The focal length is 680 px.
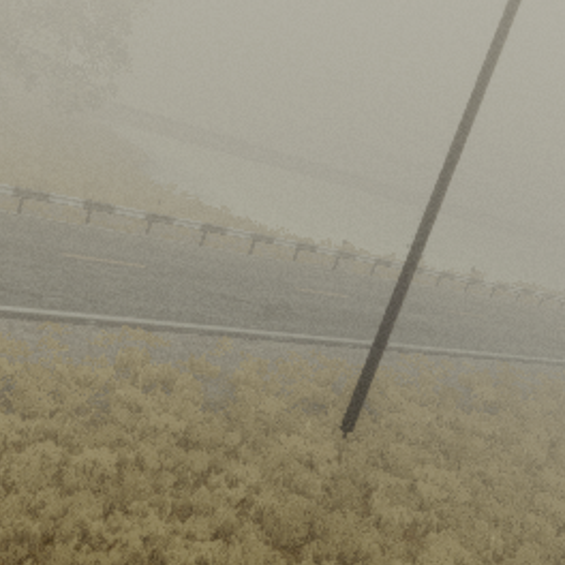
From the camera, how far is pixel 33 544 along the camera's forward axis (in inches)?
371

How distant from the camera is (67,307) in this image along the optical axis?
53.2 ft

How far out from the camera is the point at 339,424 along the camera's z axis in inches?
570

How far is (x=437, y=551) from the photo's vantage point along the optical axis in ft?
37.2

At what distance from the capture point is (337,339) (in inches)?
783

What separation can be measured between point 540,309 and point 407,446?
2294cm

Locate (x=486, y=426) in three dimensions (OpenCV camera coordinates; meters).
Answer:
(5.17, 3.61, 16.64)

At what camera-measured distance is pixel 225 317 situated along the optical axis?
18619mm

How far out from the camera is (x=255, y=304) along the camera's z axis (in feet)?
66.5

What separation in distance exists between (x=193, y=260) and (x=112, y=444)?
37.3 feet

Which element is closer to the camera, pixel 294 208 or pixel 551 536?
pixel 551 536

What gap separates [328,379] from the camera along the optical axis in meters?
16.6

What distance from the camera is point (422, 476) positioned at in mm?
13274

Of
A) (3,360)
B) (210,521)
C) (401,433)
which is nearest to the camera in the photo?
(210,521)

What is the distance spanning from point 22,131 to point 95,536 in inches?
1126

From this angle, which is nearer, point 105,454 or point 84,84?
point 105,454

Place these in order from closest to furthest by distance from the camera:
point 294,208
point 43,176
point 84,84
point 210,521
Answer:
point 210,521 < point 43,176 < point 84,84 < point 294,208

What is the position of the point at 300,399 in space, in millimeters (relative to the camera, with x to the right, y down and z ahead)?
(514, 2613, 15562)

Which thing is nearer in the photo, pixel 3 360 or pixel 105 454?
pixel 105 454

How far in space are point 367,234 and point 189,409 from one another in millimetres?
32487

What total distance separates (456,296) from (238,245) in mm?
10341
